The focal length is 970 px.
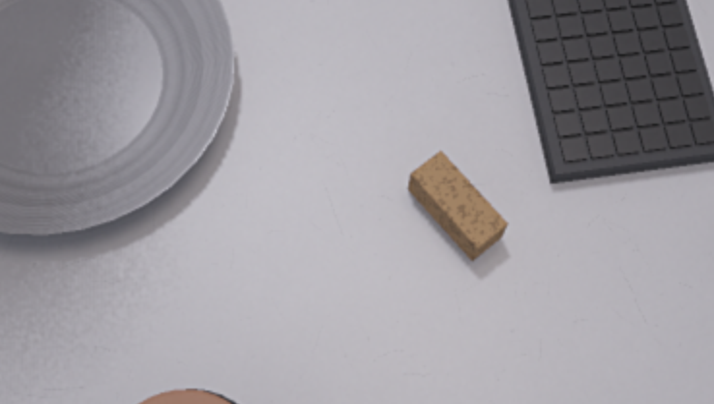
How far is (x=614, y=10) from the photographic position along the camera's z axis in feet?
2.322

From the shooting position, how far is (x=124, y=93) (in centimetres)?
68.7

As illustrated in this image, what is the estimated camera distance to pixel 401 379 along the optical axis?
620 millimetres

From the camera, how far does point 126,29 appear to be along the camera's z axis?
70.5 centimetres

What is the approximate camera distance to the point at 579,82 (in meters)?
0.682

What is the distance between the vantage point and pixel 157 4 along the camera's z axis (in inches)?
27.84

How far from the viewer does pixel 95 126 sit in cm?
67.7
